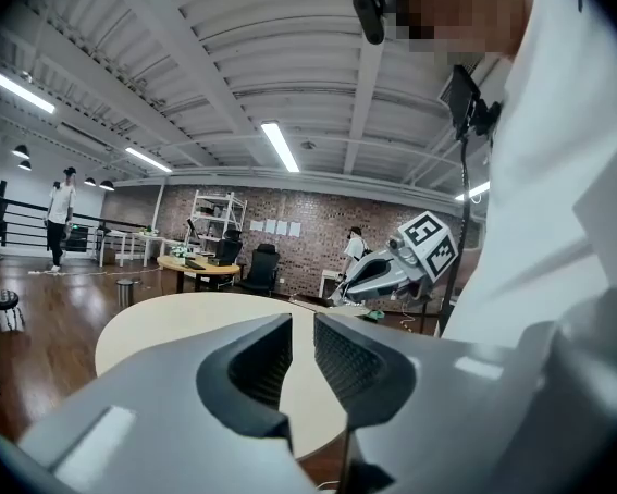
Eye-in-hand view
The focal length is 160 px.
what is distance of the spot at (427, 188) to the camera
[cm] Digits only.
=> 228.6
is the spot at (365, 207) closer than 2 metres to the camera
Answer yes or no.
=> No.
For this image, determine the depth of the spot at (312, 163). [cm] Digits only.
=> 241.4
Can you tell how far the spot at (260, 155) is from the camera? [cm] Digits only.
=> 213.8
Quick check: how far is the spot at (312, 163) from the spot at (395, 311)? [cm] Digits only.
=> 277.9
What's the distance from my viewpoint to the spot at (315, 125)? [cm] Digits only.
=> 161.3
